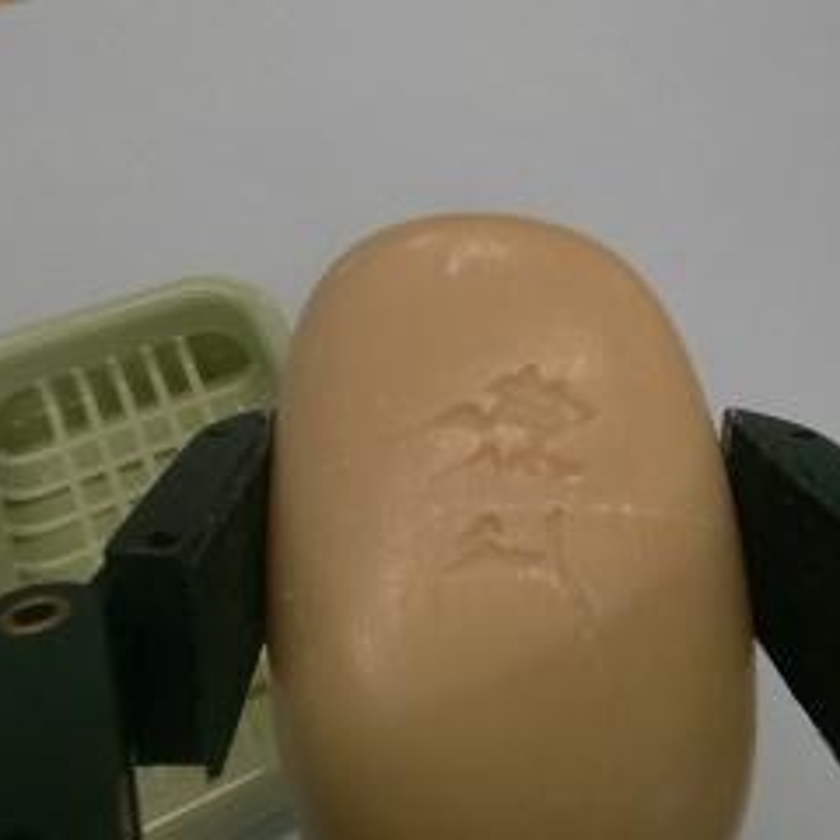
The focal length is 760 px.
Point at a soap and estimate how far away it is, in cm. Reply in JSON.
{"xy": [509, 607], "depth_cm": 7.4}
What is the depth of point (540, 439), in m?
0.082
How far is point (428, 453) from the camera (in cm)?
8.1
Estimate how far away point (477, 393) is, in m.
0.083
